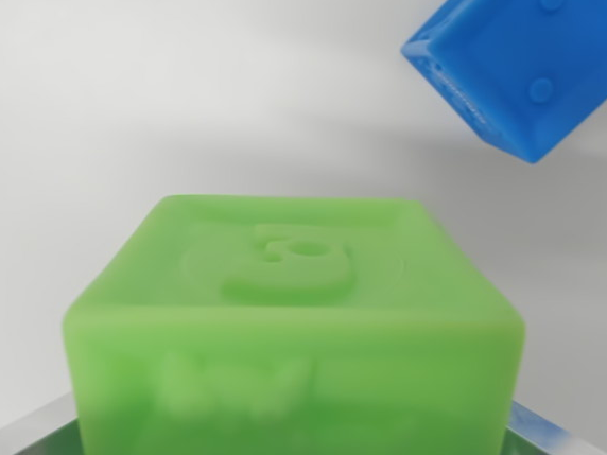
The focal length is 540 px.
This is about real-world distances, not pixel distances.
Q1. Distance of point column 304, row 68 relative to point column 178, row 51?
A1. 51 millimetres

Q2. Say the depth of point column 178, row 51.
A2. 217 millimetres

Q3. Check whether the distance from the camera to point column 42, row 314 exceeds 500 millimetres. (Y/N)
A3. N

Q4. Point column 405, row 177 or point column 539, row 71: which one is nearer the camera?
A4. point column 539, row 71

